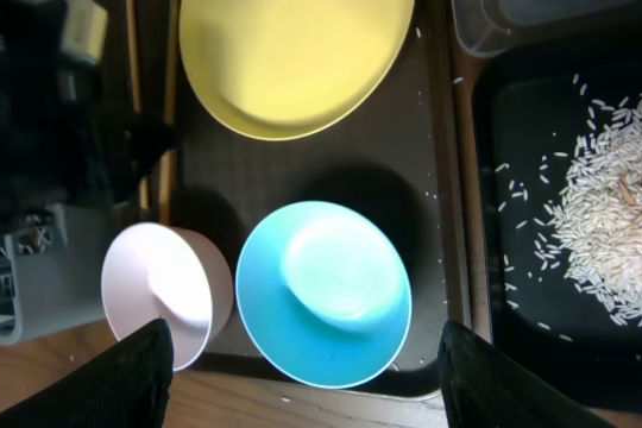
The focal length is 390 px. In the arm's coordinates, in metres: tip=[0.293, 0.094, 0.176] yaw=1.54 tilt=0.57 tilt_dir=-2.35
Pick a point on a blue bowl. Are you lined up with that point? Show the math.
Blue bowl: pixel (323, 297)
Where the gripper would land: (417, 251)
Offset right in the picture: about -0.065 m
Offset up in the picture: about -0.038 m
Picture right, in the arm's axes = (cos(yaw), sin(yaw)) = (cos(1.54), sin(1.54)) = (0.031, 1.000)
Picture up, in the arm's axes = (-sin(yaw), cos(yaw)) = (-1.000, 0.031)
Move = offset right * picture right + offset up * picture up = -0.065 * (0.031, 1.000) + (-0.038) * (-1.000, 0.031) = (0.036, -0.066) m
Goal = tip + move = (0.293, 0.094) + (0.036, -0.066) = (0.329, 0.028) m
Distance to move = sqrt(0.036^2 + (-0.066)^2) = 0.075 m
Lined up (within 0.02 m)? 0.075 >= 0.02, so no
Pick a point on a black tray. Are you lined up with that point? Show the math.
Black tray: pixel (530, 106)
Where the gripper would land: (417, 251)
Offset right in the picture: about 0.065 m
Offset up in the picture: about 0.092 m
Picture right, in the arm's axes = (cos(yaw), sin(yaw)) = (cos(1.54), sin(1.54)) = (0.031, 1.000)
Picture up, in the arm's axes = (-sin(yaw), cos(yaw)) = (-1.000, 0.031)
Move = offset right * picture right + offset up * picture up = 0.065 * (0.031, 1.000) + 0.092 * (-1.000, 0.031) = (-0.090, 0.068) m
Goal = tip + move = (0.293, 0.094) + (-0.090, 0.068) = (0.203, 0.162) m
Distance to move = sqrt((-0.090)^2 + 0.068^2) = 0.113 m
Lined up (within 0.02 m)? 0.113 >= 0.02, so no
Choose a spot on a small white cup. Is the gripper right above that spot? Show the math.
Small white cup: pixel (165, 275)
Where the gripper would land: (417, 251)
Offset right in the picture: about -0.219 m
Offset up in the picture: about -0.036 m
Picture right, in the arm's axes = (cos(yaw), sin(yaw)) = (cos(1.54), sin(1.54)) = (0.031, 1.000)
Picture up, in the arm's axes = (-sin(yaw), cos(yaw)) = (-1.000, 0.031)
Move = offset right * picture right + offset up * picture up = -0.219 * (0.031, 1.000) + (-0.036) * (-1.000, 0.031) = (0.029, -0.220) m
Goal = tip + move = (0.293, 0.094) + (0.029, -0.220) = (0.322, -0.126) m
Distance to move = sqrt(0.029^2 + (-0.220)^2) = 0.222 m
Lined up (within 0.02 m)? 0.222 >= 0.02, so no
